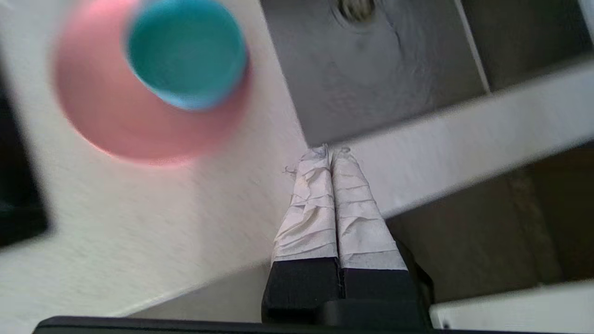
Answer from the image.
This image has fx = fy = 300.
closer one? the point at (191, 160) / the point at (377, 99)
Should be the point at (191, 160).

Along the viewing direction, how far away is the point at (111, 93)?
It's roughly 13.3 in from the lens.

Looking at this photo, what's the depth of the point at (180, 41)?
Approximately 13.2 in.

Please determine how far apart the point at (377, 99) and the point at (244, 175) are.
~8.2 in

